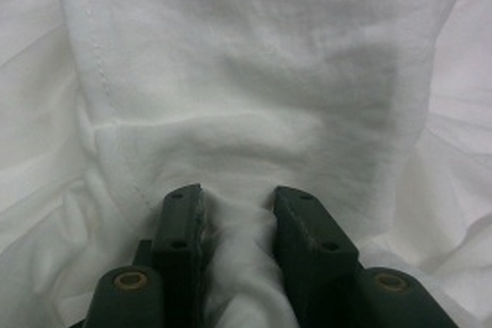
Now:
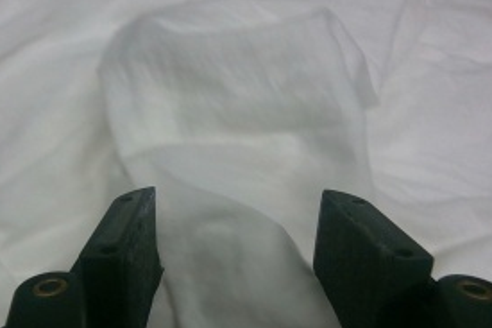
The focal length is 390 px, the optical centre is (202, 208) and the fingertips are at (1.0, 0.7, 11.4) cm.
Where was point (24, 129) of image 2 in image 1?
out of view
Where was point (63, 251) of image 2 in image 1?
[7, 202]
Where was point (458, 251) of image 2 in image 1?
out of view
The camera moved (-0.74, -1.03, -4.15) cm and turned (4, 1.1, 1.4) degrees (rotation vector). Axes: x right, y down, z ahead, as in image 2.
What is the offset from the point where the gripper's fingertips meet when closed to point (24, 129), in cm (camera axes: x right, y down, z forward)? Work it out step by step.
Match in image 1: out of view, so can't triangulate
Depth by eye: about 19.2 cm
Right of the camera = (x - centre x) * depth / focal length = (24 - 202) * 19.2 / 390 = -8.8 cm
Down from the camera = (y - centre y) * depth / focal length = (129 - 208) * 19.2 / 390 = -3.9 cm
From the fingertips = (right, down, depth) - fingertips = (-8.8, -3.9, 19.2) - (1.0, 0.7, 11.4) = (-9.8, -4.6, 7.8) cm
Between the fingers? no
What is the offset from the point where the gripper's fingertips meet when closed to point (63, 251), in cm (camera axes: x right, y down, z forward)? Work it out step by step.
Match in image 1: (7, 202)
Lens distortion: small
With the camera's turn undone = (7, 202) rotated by (-4, -1.1, -1.4) degrees = (-3, 234)
Disparity in x = -3 - 63 = -66 px
Pixels from centre = -3 - 202 = -205 px
Depth = (focal length * move right - pixels from centre * move ahead) / disparity = (390 * (-0.74) - (-205) * (-4.15)) / (-66) = (-288.6 - 850.75) / (-66) = -1139.35 / (-66) = 17.3 cm
Right of the camera = (x - centre x) * depth / focal length = (63 - 202) * 17.3 / 390 = -6.2 cm
Down from the camera = (y - centre y) * depth / focal length = (251 - 208) * 17.3 / 390 = 1.9 cm
From the fingertips = (right, down, depth) - fingertips = (-6.2, 1.9, 17.3) - (1.0, 0.7, 11.4) = (-7.2, 1.2, 5.9) cm
Between the fingers? no
